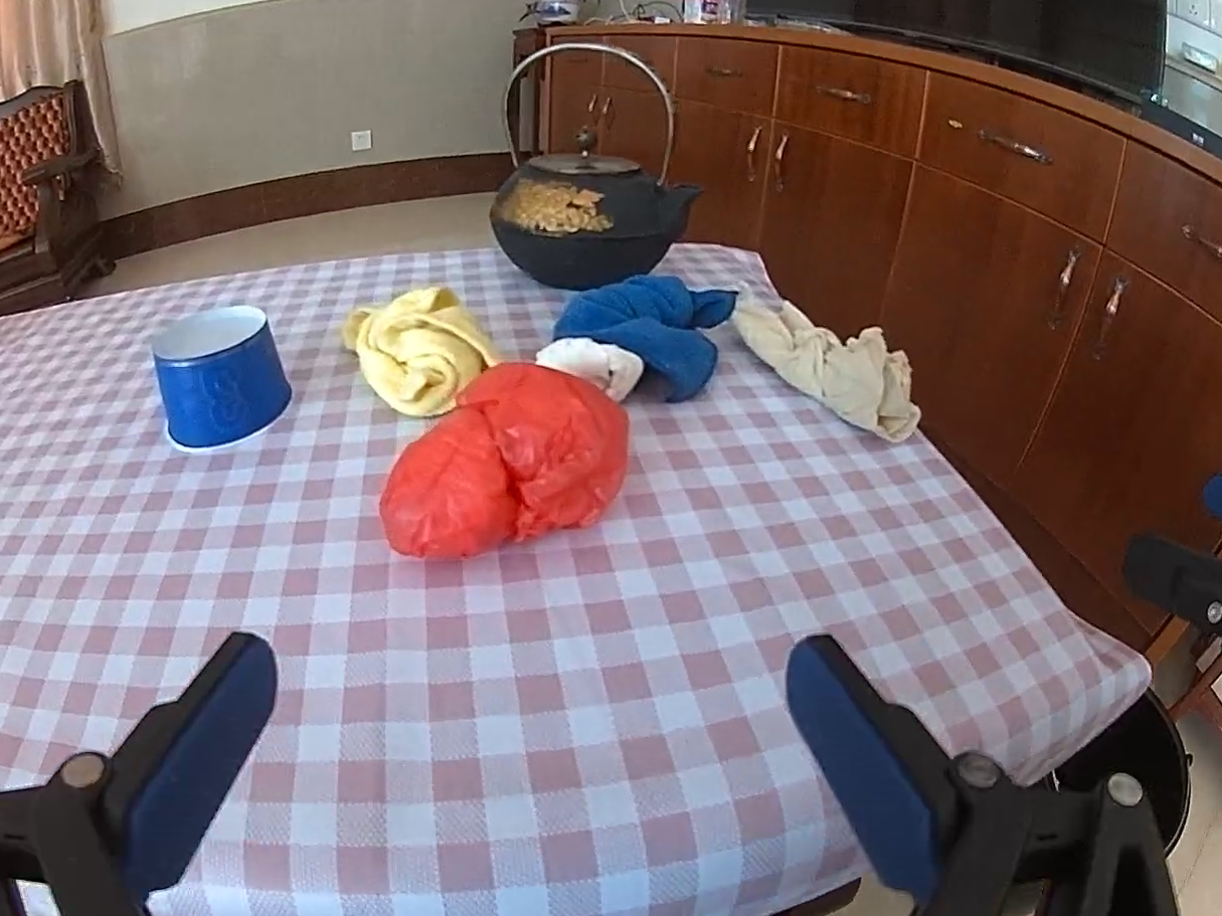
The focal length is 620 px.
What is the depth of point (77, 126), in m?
1.659
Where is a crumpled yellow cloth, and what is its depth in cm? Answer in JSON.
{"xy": [418, 352], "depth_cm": 31.5}
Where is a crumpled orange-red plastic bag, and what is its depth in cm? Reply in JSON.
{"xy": [509, 468], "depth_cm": 23.0}
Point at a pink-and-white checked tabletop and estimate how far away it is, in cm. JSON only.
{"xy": [544, 684], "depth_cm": 19.5}
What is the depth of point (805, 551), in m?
0.242
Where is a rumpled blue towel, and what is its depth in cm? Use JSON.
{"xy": [645, 332], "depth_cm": 32.2}
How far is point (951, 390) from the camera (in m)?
0.884
